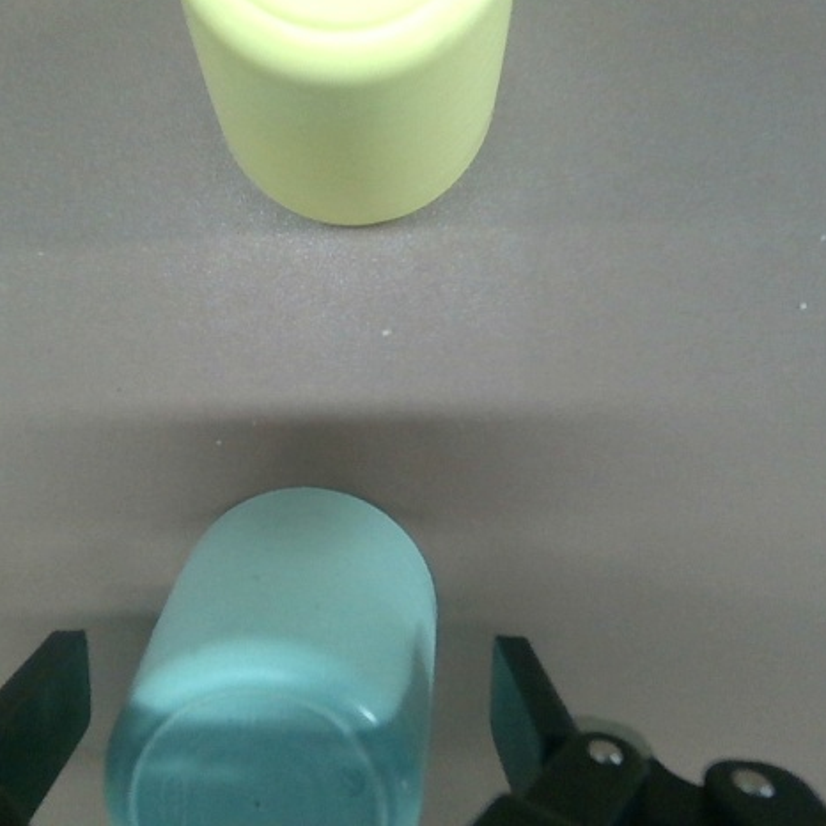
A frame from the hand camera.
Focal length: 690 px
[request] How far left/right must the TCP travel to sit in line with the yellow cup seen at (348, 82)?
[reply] right by 1.1 centimetres
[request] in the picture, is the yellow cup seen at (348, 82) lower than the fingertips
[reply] no
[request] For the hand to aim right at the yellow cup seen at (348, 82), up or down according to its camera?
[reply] up
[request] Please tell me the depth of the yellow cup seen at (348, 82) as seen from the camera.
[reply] 11.0 centimetres
